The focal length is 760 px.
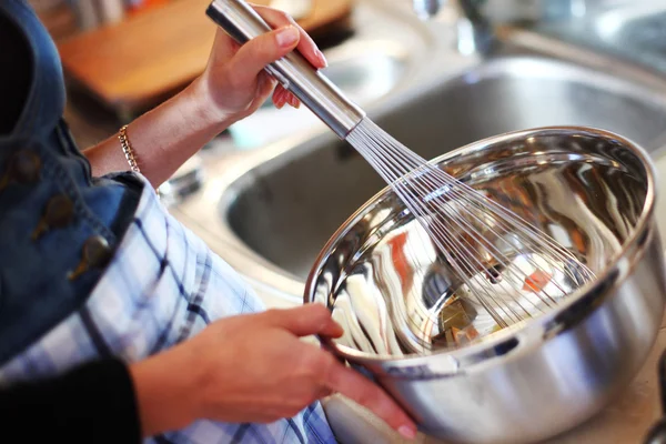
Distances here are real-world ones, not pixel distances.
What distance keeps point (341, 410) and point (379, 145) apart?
7.0 inches

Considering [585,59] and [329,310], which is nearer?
[329,310]

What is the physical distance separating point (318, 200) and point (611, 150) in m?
0.48

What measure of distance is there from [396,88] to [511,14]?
0.59 ft

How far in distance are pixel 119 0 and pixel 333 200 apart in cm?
121

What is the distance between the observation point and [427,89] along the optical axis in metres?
0.90

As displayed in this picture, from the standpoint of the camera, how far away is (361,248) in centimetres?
51

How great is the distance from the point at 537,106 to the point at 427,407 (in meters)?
0.60

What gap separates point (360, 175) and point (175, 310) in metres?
0.49

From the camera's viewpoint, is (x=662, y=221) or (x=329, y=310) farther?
(x=662, y=221)

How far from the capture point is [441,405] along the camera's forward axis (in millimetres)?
371

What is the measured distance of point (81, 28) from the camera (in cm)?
191

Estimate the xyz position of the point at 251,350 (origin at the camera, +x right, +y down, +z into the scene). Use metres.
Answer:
(-0.04, 0.06, 0.37)

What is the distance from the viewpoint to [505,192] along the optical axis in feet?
1.68

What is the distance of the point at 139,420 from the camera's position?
1.12 ft

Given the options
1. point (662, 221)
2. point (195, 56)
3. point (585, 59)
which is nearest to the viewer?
point (662, 221)

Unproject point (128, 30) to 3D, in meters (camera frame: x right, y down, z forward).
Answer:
(-0.32, -0.30, 1.19)

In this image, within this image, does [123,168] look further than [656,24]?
No

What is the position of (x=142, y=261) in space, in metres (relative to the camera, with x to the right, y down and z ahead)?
(-0.11, 0.02, 0.43)

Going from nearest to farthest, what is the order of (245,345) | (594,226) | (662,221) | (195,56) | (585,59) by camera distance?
1. (245,345)
2. (594,226)
3. (662,221)
4. (585,59)
5. (195,56)

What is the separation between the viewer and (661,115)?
0.77 metres

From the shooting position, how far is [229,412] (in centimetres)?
37

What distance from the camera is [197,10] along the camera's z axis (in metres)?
1.21
